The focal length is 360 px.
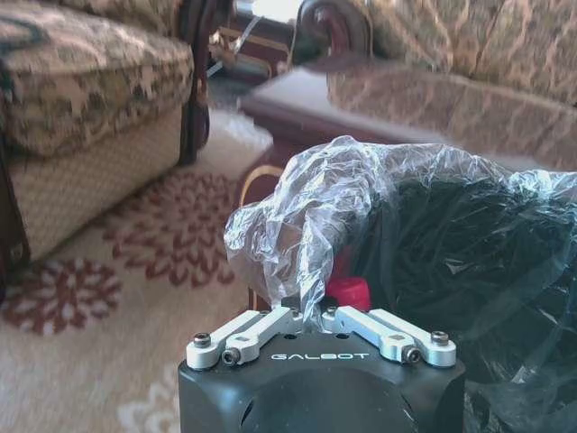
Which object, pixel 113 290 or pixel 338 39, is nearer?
pixel 113 290

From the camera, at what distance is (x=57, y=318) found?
0.693 m

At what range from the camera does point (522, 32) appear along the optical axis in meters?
1.749

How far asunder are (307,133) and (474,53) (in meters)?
1.827

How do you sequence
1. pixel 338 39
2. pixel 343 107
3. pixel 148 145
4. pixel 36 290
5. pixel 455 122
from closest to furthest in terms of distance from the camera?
pixel 343 107
pixel 455 122
pixel 36 290
pixel 148 145
pixel 338 39

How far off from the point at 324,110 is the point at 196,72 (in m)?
0.808

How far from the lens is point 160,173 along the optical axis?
1.143m

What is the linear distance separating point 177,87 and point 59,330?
2.056 ft

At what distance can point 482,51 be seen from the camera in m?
1.817

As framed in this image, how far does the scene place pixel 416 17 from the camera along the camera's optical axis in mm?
1440

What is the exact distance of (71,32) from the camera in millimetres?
721

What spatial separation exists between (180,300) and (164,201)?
1.350 feet

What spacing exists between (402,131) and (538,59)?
1.842 m

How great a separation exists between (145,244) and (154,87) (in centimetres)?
39.1

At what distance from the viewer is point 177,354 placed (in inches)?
26.96

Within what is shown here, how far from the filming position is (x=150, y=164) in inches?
41.55

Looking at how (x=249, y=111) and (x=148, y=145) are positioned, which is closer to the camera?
(x=249, y=111)

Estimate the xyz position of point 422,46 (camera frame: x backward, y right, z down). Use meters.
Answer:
(-1.469, 0.552, -0.732)

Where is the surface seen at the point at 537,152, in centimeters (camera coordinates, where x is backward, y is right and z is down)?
(-53.4, 37.6, -10.5)

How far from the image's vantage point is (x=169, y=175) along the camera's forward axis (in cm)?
123.0

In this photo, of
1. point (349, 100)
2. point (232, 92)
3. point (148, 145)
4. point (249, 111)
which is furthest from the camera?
point (232, 92)

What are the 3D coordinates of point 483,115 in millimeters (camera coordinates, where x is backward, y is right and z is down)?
(-712, 391, -216)
